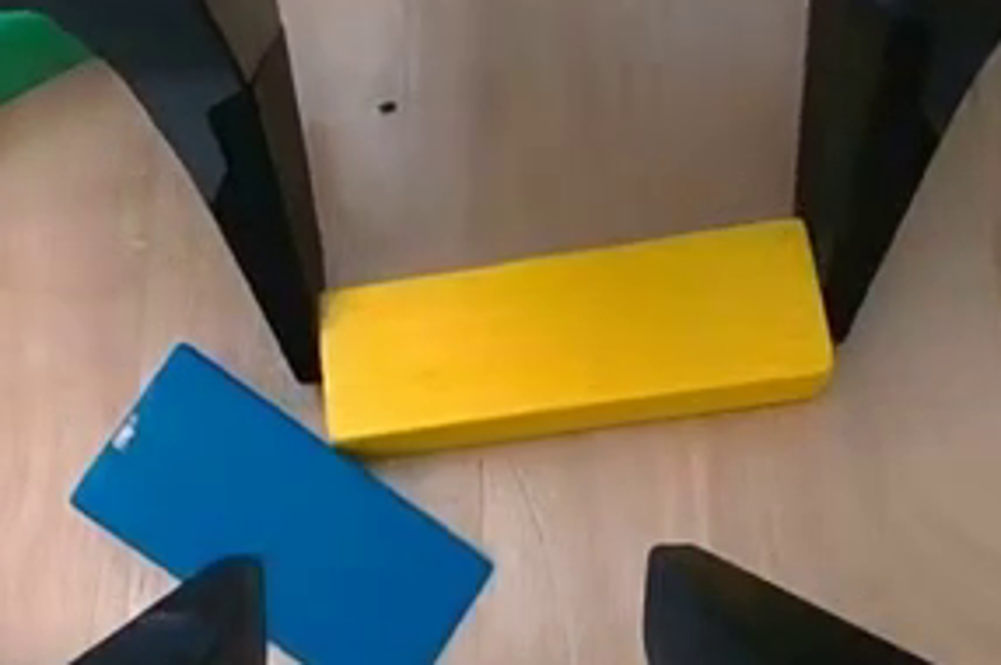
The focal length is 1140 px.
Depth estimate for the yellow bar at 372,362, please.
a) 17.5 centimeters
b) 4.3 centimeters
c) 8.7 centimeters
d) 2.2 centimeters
a)
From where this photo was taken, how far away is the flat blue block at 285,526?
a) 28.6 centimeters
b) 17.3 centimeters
b)
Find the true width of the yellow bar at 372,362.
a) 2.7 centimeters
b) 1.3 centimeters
a)
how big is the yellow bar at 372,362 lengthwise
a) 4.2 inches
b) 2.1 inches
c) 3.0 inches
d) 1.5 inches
c)
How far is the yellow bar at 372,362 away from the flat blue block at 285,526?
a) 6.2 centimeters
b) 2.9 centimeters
b)
